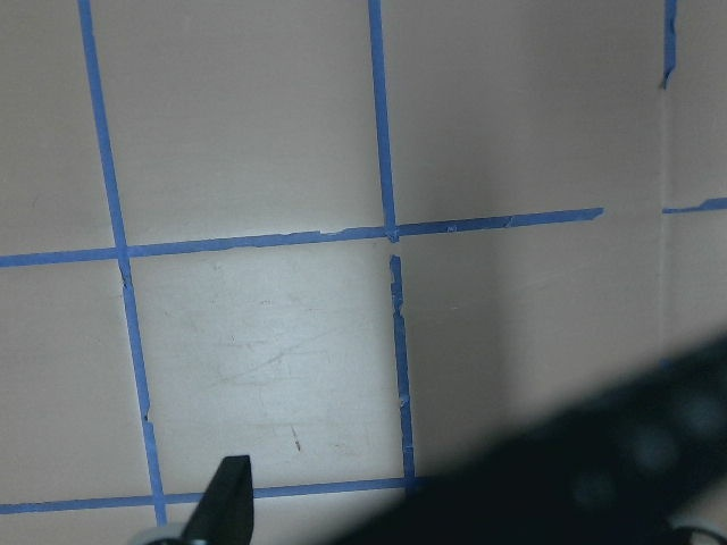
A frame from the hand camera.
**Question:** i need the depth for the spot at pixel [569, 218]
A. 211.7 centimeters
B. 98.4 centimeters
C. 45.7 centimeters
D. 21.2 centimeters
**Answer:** C

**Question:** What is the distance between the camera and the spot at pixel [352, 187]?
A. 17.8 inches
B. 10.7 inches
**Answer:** A

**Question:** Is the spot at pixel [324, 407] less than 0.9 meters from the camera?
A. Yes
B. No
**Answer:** A

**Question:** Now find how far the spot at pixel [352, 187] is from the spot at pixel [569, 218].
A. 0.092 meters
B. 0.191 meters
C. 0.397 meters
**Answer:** B

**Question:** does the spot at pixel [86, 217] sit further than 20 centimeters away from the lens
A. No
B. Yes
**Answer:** B

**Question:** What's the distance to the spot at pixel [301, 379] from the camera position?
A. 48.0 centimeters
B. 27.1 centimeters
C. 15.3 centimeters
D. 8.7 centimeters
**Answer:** A

